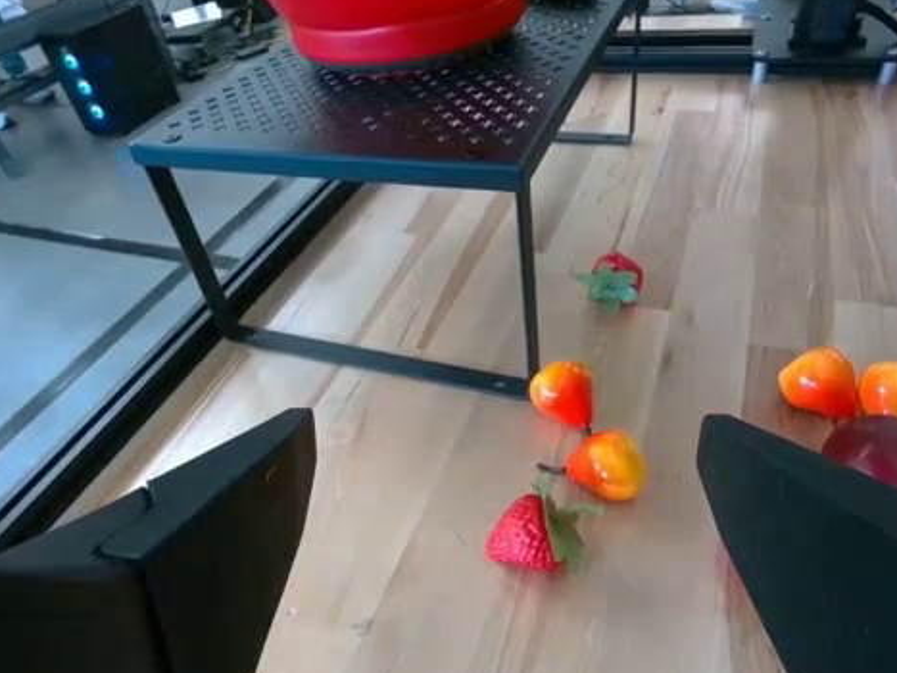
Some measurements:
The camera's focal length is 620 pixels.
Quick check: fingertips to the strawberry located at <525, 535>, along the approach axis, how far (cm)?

11.6 cm from the fingertips.

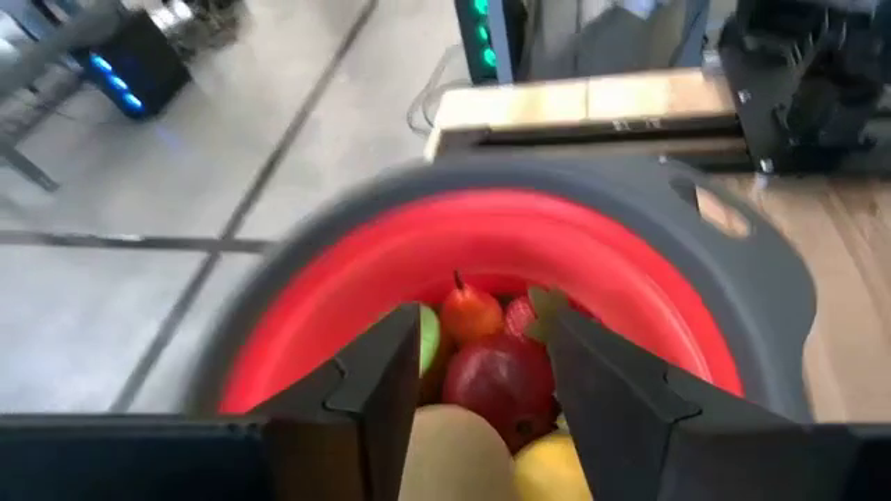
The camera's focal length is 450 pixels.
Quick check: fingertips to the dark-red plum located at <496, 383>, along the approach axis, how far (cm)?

4.3 cm from the fingertips.

